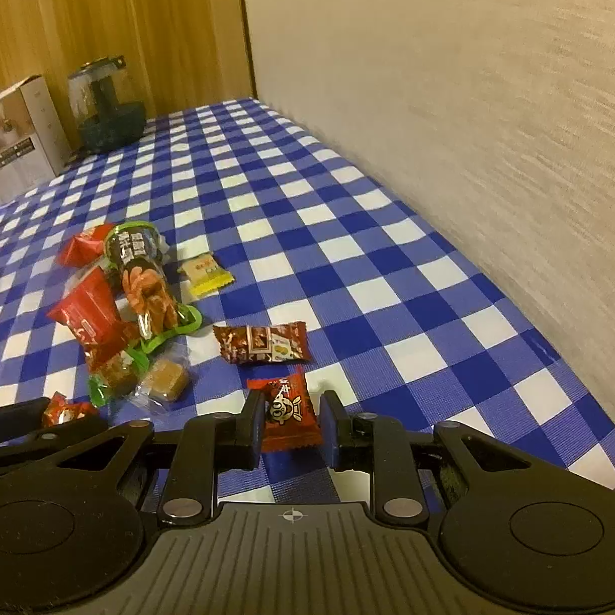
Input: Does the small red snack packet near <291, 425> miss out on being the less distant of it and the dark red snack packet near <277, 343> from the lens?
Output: No
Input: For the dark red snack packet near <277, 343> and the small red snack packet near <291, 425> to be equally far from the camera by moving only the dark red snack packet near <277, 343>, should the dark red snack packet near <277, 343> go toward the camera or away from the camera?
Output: Toward the camera
